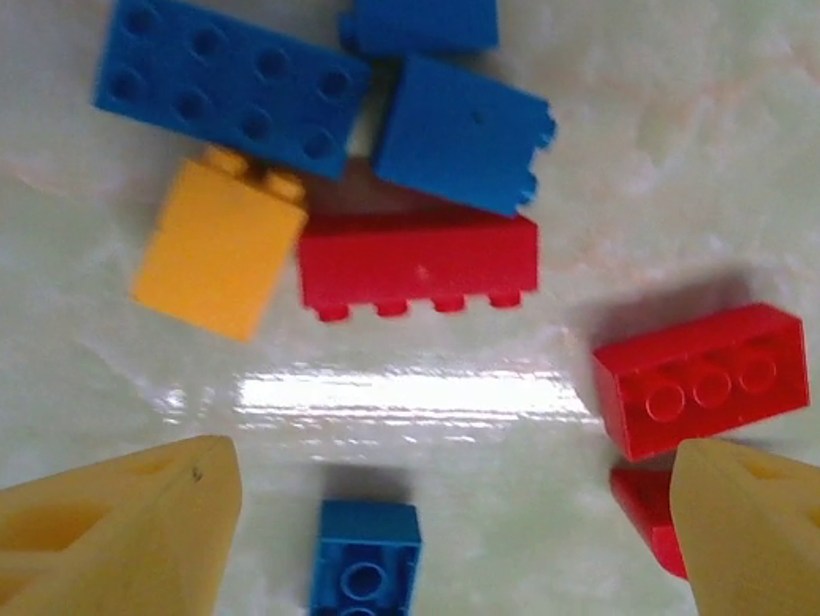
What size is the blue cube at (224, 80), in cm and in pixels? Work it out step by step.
Real span ≈ 6.3 cm
Edge pixels: (107, 44), (353, 120)
Span in the image = √((353 - 107)² + (120 - 44)²) = 257 px
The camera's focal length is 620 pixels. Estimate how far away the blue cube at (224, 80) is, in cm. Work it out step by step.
Distance = focal length × real span / span in the image = 620 × 6.3 / 257 = 15.2 cm
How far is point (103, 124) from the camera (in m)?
0.173
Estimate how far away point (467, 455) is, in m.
0.212
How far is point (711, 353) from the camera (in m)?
0.198
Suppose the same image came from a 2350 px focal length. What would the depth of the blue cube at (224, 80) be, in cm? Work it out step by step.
Distance = focal length × real span / span in the image = 2350 × 6.3 / 257 = 57.6 cm
